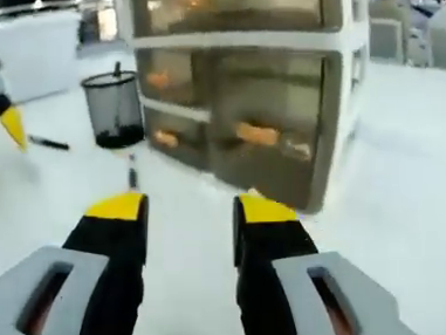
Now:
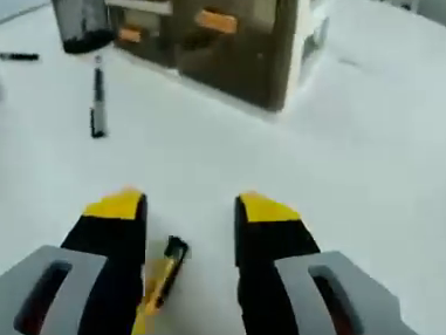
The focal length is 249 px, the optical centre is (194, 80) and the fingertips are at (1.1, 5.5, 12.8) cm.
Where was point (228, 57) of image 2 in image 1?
[268, 165]
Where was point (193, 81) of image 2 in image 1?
[230, 186]
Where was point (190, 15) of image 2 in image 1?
[228, 122]
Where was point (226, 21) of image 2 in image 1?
[267, 134]
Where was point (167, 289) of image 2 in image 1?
out of view
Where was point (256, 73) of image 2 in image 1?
[297, 179]
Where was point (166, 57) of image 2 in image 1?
[202, 161]
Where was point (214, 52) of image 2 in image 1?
[253, 159]
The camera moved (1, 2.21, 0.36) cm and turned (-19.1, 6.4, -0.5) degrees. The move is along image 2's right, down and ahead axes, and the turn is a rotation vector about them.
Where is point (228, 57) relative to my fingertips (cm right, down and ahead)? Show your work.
In image 1: (268, 165)
Lens distortion: too large to triangulate
Depth ≈ 19.7 cm
Right of the camera = (x − centre x) × depth / focal length = (228 − 194) × 19.7 / 249 = 2.7 cm
Down from the camera = (y − centre y) × depth / focal length = (57 − 80) × 19.7 / 249 = -1.8 cm
From the fingertips = (right, down, depth) − fingertips = (2.7, -1.8, 19.7) − (1.1, 5.5, 12.8) = (1.6, -7.3, 6.9) cm
Would closing now pinch that exact spot? no
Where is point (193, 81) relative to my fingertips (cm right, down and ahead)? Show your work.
In image 1: (230, 186)
Lens distortion: too large to triangulate
Depth ≈ 23.7 cm
Right of the camera = (x − centre x) × depth / focal length = (193 − 194) × 23.7 / 249 = -0.1 cm
Down from the camera = (y − centre y) × depth / focal length = (81 − 80) × 23.7 / 249 = 0.1 cm
From the fingertips = (right, down, depth) − fingertips = (-0.1, 0.1, 23.7) − (1.1, 5.5, 12.8) = (-1.2, -5.4, 10.9) cm
Would closing now pinch that exact spot? no
